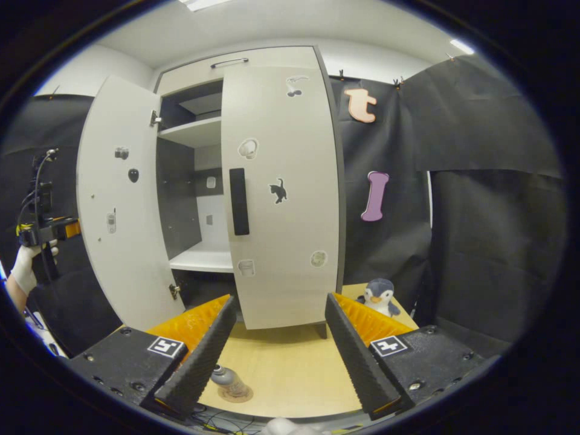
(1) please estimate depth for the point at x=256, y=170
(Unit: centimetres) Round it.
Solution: ~38 cm
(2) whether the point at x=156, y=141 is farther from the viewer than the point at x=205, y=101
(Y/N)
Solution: N
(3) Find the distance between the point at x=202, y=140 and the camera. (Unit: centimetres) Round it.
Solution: ~59 cm
